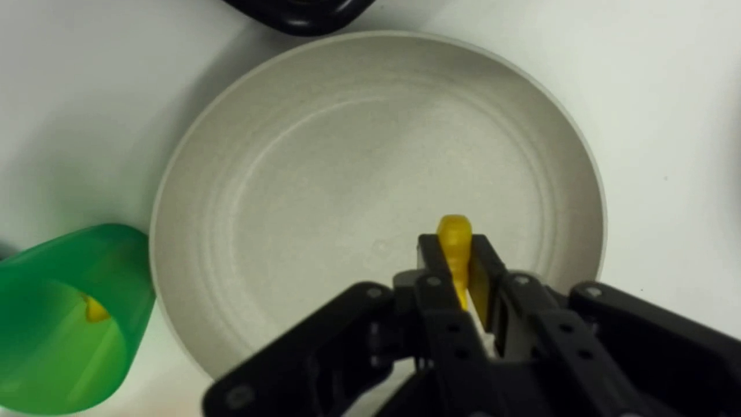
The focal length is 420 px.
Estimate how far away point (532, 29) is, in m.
0.229
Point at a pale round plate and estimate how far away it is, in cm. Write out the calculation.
Pixel: (386, 131)
Endpoints: (151, 237), (577, 130)
Apparent size = √((577 - 151)² + (237 - 130)²) = 439 px
Real size ≈ 23.1 cm
Depth = focal length × real size / apparent size = 420 × 23.1 / 439 = 22.1 cm
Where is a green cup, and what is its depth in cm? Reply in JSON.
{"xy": [68, 351], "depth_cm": 22.4}
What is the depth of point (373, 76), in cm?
21.7
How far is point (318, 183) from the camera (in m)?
0.243
